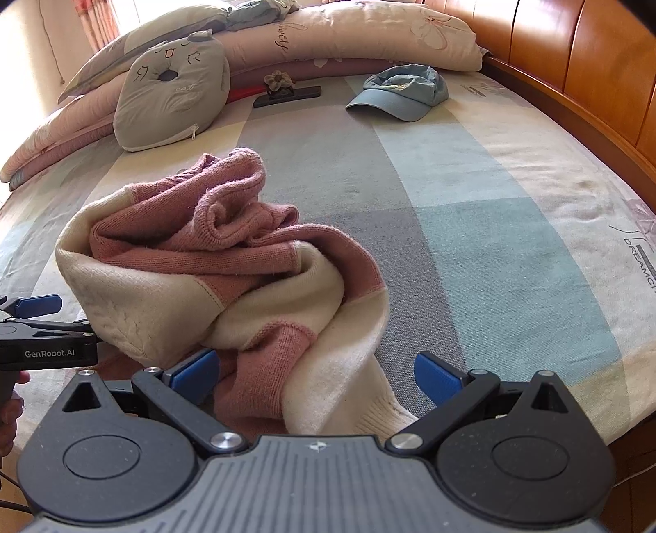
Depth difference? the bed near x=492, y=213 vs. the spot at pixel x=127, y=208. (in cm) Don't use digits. fifteen centimetres
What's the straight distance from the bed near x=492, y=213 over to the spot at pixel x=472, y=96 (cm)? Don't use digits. forty-seven centimetres
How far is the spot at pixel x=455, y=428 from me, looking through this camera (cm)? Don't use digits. six centimetres
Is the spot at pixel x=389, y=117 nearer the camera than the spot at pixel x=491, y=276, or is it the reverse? the spot at pixel x=491, y=276
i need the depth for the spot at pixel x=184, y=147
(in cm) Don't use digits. fifty-four centimetres
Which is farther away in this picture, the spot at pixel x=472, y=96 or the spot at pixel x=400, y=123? the spot at pixel x=472, y=96
